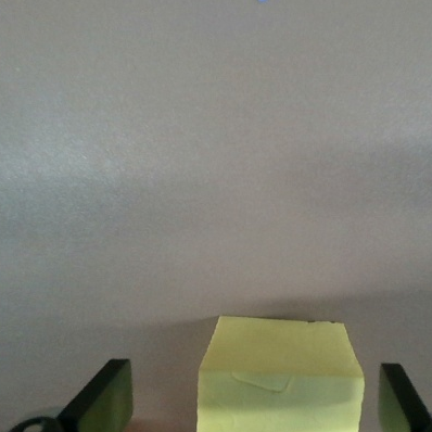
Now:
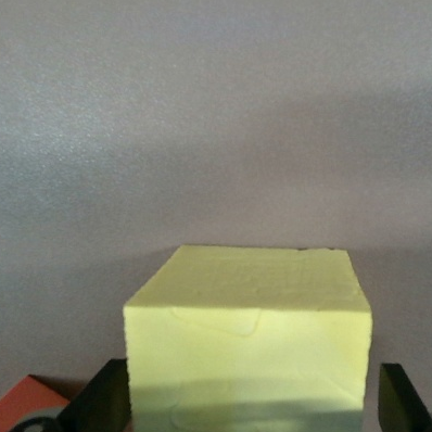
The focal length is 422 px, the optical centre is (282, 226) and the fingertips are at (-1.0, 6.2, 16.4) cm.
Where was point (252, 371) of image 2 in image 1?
[283, 420]
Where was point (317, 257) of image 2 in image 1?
[323, 330]
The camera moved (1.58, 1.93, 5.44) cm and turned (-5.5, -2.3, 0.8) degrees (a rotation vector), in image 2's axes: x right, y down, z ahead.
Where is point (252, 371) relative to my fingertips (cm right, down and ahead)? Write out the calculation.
Same point in image 1: (283, 420)
Lens distortion: small
With the camera's turn undone = (283, 420) rotated by (5.5, 2.3, -0.8) degrees = (302, 373)
Shift in x = 302 − 252 = 50 px
Pixels from centre = 302 − 282 = 20 px
Depth = (focal length × move right − pixels from centre × move ahead) / shift = (422 × 1.58 − 20 × 5.44) / 50 = (666.76 − 108.8) / 50 = 557.96 / 50 = 11.2 cm
Right of the camera = (x − centre x) × depth / focal length = (252 − 282) × 11.2 / 422 = -0.8 cm
Down from the camera = (y − centre y) × depth / focal length = (371 − 226) × 11.2 / 422 = 3.8 cm
From the fingertips = (right, down, depth) − fingertips = (-0.8, 3.8, 11.2) − (-1.0, 6.2, 16.4) = (0.2, -2.4, -5.2) cm
Would closing now pinch that exact spot? no
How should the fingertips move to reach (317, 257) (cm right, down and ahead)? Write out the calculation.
Same point in image 1: (323, 330)
Lens distortion: small
With the camera's turn undone = (323, 330) rotated by (5.5, 2.3, -0.8) degrees = (340, 288)
Shift in y = 288 − 257 = 31 px
Pixels from centre = 288 − 226 = 62 px
Depth = (focal length × move down − pixels from centre × move ahead) / shift = (422 × 1.93 − 62 × 5.44) / 31 = (814.46 − 337.28) / 31 = 477.18 / 31 = 15.4 cm
Right of the camera = (x − centre x) × depth / focal length = (317 − 282) × 15.4 / 422 = 1.3 cm
Down from the camera = (y − centre y) × depth / focal length = (257 − 226) × 15.4 / 422 = 1.1 cm
From the fingertips = (right, down, depth) − fingertips = (1.3, 1.1, 15.4) − (-1.0, 6.2, 16.4) = (2.3, -5.1, -1.0) cm
Would closing now pinch that exact spot? no
